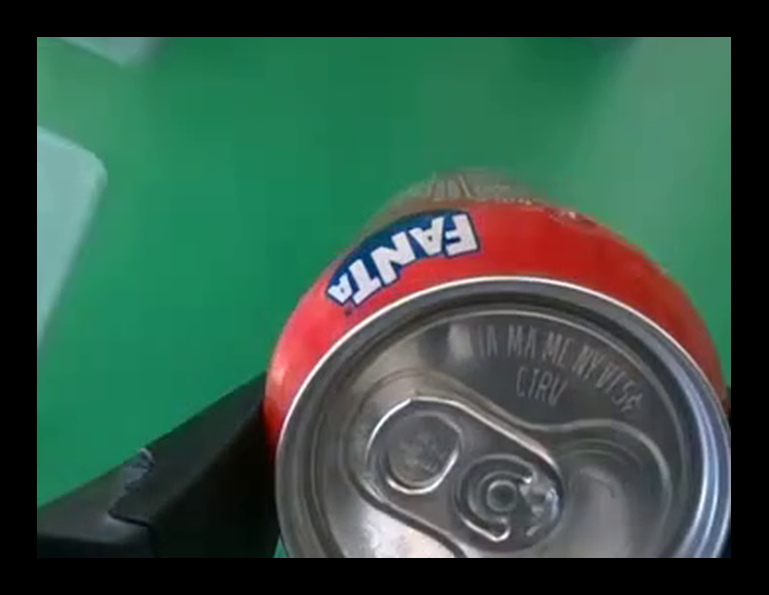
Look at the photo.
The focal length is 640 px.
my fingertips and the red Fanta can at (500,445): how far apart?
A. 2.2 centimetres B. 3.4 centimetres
B
